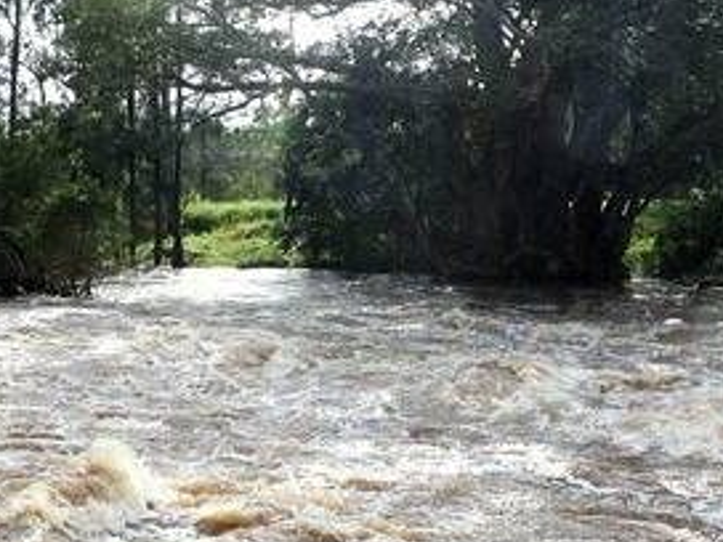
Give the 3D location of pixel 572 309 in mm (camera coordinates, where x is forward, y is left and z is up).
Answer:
(20560, -3454, -645)

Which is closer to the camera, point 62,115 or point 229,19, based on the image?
point 229,19

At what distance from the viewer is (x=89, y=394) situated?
1145cm

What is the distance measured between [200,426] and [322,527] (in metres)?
3.47

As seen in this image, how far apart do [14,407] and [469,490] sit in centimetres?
456

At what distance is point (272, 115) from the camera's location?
31565 mm

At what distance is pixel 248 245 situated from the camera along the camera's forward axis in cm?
4233

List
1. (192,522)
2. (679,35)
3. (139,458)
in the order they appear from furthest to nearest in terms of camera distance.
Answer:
(679,35), (139,458), (192,522)

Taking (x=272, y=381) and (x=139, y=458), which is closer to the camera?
(x=139, y=458)

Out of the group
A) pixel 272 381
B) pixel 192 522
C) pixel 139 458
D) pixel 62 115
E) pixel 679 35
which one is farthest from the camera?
pixel 62 115

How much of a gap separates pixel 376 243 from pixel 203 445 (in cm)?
2431

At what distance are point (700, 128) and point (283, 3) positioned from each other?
857 cm

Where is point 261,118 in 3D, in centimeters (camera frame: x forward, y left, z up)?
(3294, 268, 404)

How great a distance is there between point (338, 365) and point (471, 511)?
21.4 feet

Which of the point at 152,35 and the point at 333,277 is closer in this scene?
the point at 152,35

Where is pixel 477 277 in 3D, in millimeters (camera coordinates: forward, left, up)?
(28066, -2575, -163)

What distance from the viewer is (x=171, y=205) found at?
1579 inches

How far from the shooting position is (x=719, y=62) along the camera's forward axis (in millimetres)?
23670

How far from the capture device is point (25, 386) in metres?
11.8

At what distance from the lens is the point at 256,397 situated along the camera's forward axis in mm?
11550

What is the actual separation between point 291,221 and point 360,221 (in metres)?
4.12

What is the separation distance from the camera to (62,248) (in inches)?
969

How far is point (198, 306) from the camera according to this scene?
21947mm
